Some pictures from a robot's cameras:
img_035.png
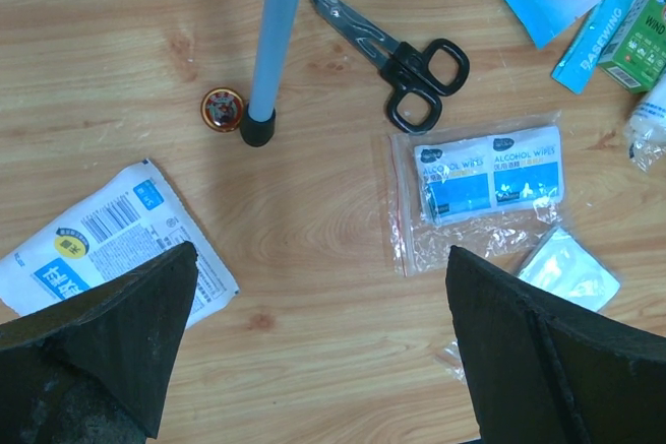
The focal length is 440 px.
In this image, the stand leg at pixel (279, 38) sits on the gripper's left.
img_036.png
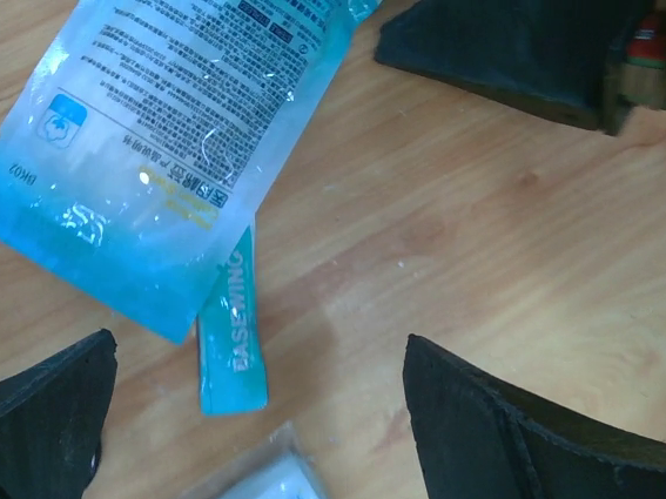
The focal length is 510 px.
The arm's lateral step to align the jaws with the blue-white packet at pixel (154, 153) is 37mm left.
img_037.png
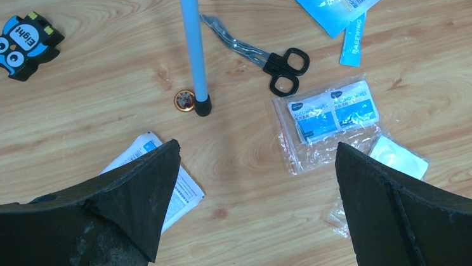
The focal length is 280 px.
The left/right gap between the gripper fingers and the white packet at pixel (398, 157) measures 165mm right.
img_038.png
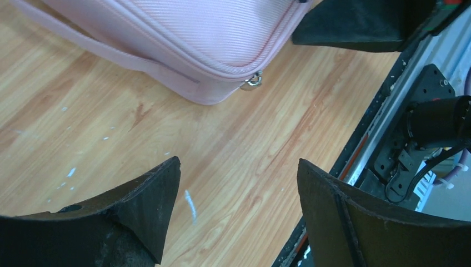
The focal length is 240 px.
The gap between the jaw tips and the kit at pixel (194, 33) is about 83mm.
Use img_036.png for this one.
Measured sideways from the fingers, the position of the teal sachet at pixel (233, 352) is 9mm left.
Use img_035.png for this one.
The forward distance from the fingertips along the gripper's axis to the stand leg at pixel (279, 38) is 90mm.
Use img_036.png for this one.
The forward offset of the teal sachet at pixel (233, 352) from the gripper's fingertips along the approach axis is 18mm.
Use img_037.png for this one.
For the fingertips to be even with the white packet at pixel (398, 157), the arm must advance 83mm.
